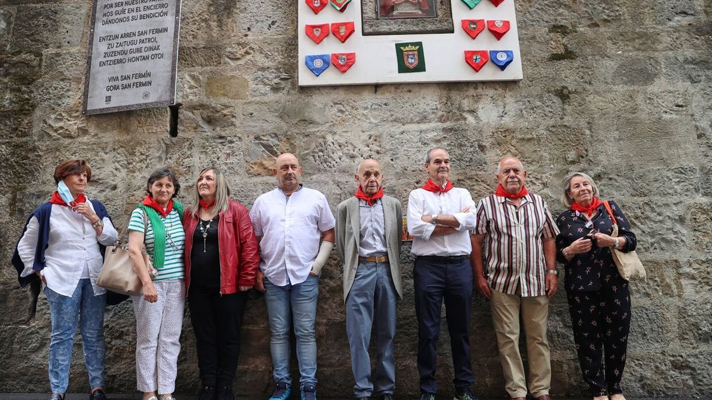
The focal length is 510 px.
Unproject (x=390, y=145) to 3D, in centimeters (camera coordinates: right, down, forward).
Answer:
(26, -42, 387)

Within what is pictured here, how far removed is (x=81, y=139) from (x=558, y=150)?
3.70 meters

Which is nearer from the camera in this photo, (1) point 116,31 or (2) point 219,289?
(2) point 219,289

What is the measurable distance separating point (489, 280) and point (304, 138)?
67.5 inches

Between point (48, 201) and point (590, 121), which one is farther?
point (590, 121)

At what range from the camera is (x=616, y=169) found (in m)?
3.82

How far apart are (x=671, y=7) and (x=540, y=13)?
41.3 inches

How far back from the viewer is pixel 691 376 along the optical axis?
3541mm

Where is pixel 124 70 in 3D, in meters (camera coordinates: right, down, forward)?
(-1.84, -1.04, 4.04)

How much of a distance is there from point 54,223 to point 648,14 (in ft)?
15.2

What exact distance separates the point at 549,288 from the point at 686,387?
1287 mm

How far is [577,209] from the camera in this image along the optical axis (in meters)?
3.43

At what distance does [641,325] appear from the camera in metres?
3.61

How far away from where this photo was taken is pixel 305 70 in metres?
3.95

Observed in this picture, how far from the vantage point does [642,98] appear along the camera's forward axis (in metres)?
3.92

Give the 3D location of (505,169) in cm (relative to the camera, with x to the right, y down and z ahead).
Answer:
(101, -21, 343)

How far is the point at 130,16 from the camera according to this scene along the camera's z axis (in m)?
4.16

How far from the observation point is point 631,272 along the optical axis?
3156 mm

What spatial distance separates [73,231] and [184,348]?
1.11 metres

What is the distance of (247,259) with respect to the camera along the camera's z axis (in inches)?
128

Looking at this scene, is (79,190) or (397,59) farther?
(397,59)
